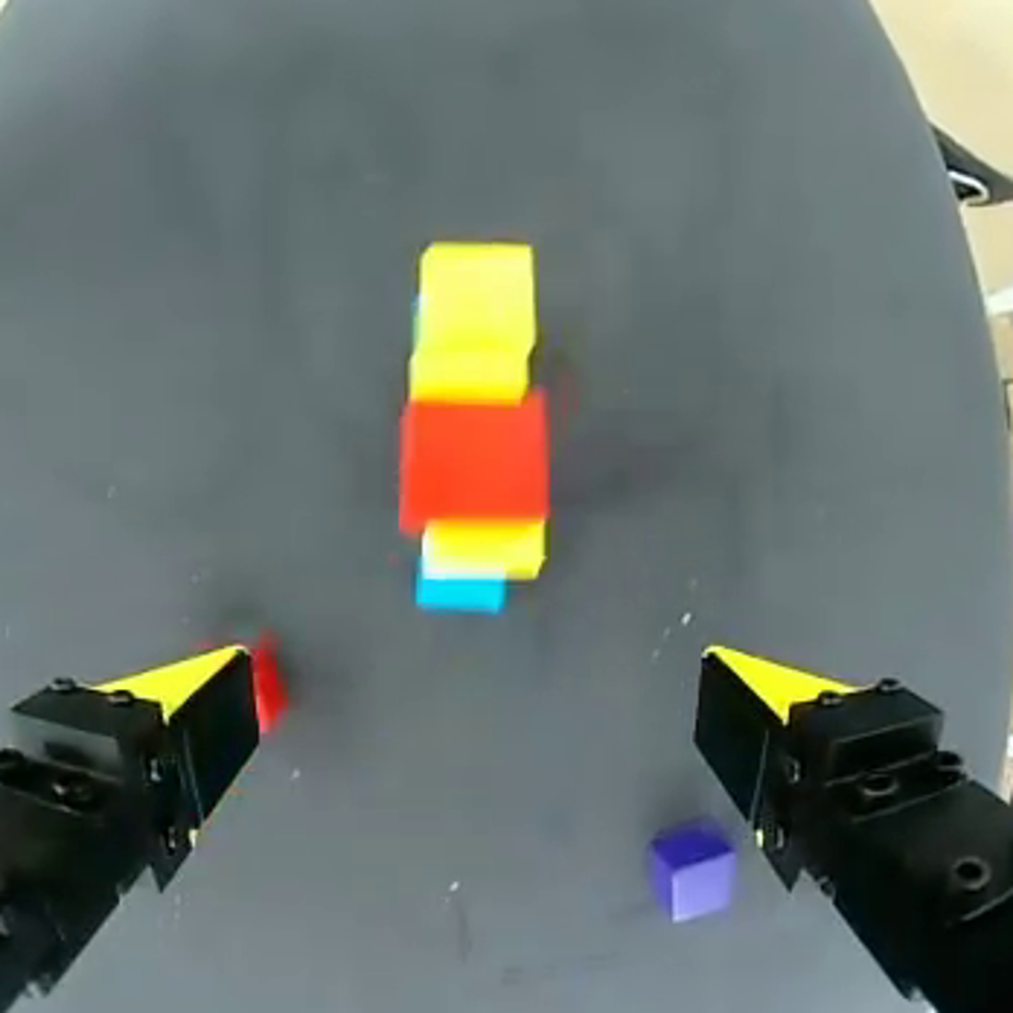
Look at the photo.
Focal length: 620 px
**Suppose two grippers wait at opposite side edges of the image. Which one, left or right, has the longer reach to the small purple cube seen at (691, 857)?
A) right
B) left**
B) left

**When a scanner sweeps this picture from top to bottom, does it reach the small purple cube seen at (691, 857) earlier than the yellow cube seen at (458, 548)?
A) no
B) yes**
A) no

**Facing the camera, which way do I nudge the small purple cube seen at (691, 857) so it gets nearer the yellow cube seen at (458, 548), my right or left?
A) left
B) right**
B) right

